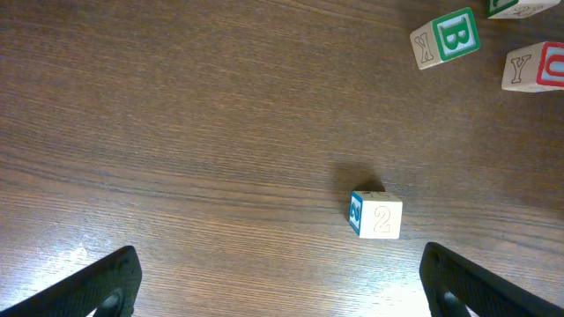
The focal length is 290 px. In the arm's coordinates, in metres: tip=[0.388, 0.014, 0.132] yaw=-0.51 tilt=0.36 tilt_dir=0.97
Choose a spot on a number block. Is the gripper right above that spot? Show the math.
Number block: pixel (374, 215)
Going straight down, the gripper lands at: (275, 184)
Offset right in the picture ≈ 0.073 m
Offset up in the picture ≈ -0.018 m
Picture right, in the arm's axes = (cos(yaw), sin(yaw)) = (cos(-0.51), sin(-0.51)) = (0.873, -0.488)
Picture up, in the arm's axes = (-sin(yaw), cos(yaw)) = (0.488, 0.873)
Move = offset right × picture right + offset up × picture up = 0.073 × (0.873, -0.488) + (-0.018) × (0.488, 0.873) = (0.055, -0.051) m
Goal = tip + move = (0.388, 0.014) + (0.055, -0.051) = (0.443, -0.037) m
Length of the move = √(0.055² + (-0.051)²) = 0.075 m
Lined up (within 0.02 m)? 0.075 ≥ 0.02, so no
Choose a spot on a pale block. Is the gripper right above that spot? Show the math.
Pale block: pixel (533, 71)
Going straight down, the gripper lands at: (275, 184)
Offset right in the picture ≈ 0.187 m
Offset up in the picture ≈ 0.089 m
Picture right, in the arm's axes = (cos(yaw), sin(yaw)) = (cos(-0.51), sin(-0.51)) = (0.873, -0.488)
Picture up, in the arm's axes = (-sin(yaw), cos(yaw)) = (0.488, 0.873)
Move = offset right × picture right + offset up × picture up = 0.187 × (0.873, -0.488) + 0.089 × (0.488, 0.873) = (0.207, -0.014) m
Goal = tip + move = (0.388, 0.014) + (0.207, -0.014) = (0.595, 0.000) m
Length of the move = √(0.207² + (-0.014)²) = 0.207 m
Lined up (within 0.02 m)? 0.207 ≥ 0.02, so no
